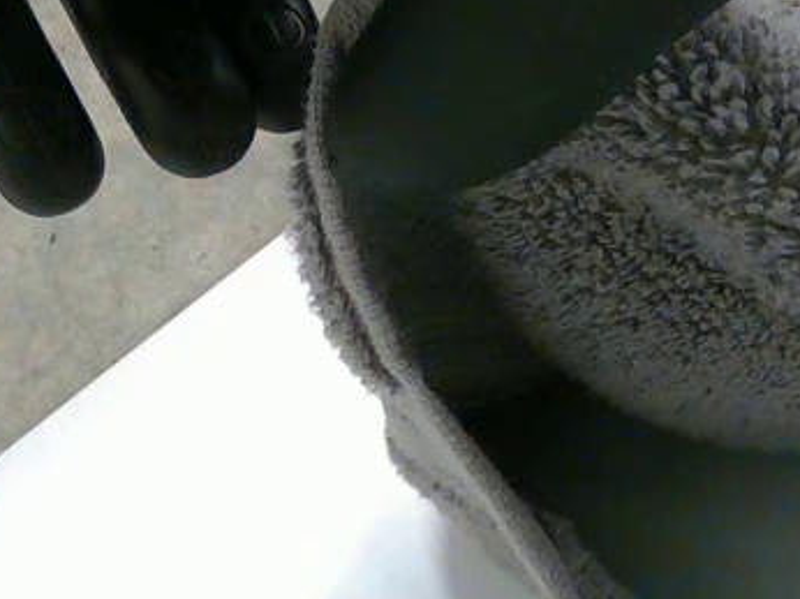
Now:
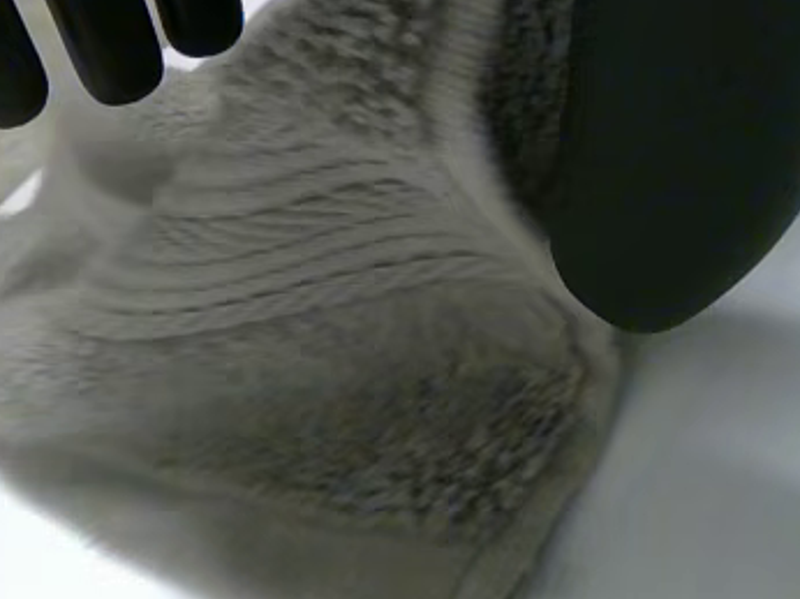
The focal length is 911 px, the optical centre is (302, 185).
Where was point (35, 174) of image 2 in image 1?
[223, 280]
